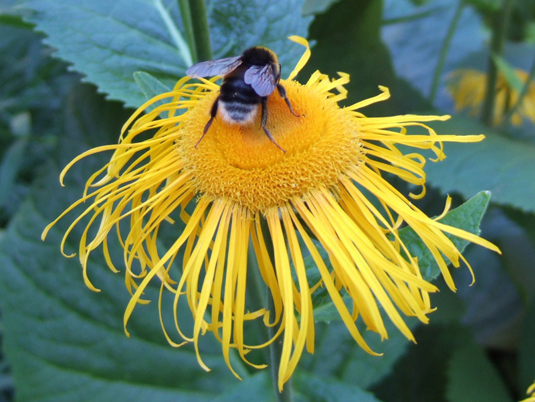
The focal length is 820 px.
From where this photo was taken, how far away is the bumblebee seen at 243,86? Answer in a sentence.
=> Relative to the camera, the bumblebee seen at 243,86 sits at a depth of 16.2 centimetres.
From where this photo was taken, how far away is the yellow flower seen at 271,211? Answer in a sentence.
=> Relative to the camera, the yellow flower seen at 271,211 sits at a depth of 14.9 centimetres.
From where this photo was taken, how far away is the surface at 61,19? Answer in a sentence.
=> Relative to the camera, the surface at 61,19 sits at a depth of 21.6 centimetres.
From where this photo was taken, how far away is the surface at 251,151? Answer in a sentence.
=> Relative to the camera, the surface at 251,151 sits at a depth of 15.1 centimetres.
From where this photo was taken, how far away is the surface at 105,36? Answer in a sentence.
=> Relative to the camera, the surface at 105,36 sits at a depth of 21.5 centimetres.
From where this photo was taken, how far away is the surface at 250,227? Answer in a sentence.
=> Relative to the camera, the surface at 250,227 sits at a depth of 15.1 centimetres.
